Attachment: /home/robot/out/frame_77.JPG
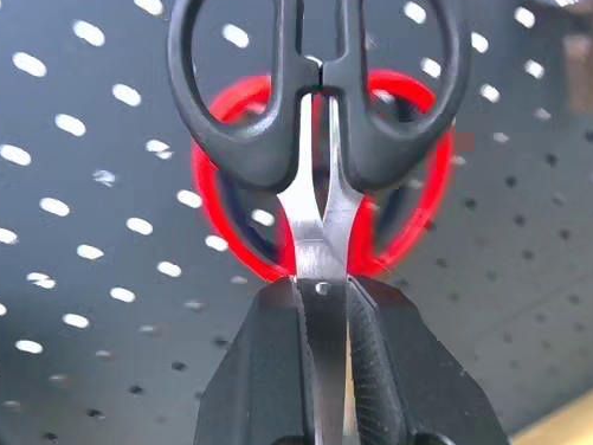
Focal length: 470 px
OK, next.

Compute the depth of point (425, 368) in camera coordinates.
about 7 cm
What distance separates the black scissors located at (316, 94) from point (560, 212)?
about 19 cm
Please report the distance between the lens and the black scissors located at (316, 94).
about 10 cm
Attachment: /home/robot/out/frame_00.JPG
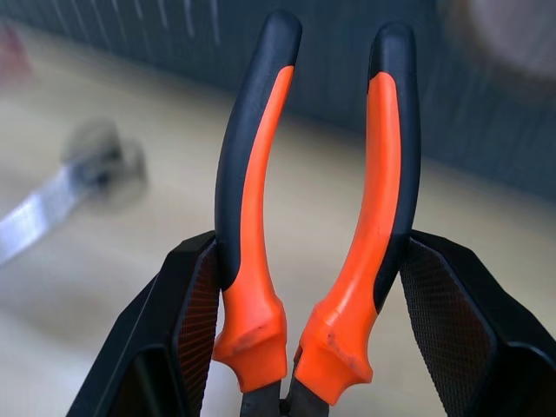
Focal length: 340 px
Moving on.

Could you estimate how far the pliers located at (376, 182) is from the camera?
about 9 cm
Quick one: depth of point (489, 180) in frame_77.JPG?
about 22 cm
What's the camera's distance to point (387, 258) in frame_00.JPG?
about 9 cm
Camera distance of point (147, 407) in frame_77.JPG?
about 22 cm
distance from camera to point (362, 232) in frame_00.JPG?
about 9 cm
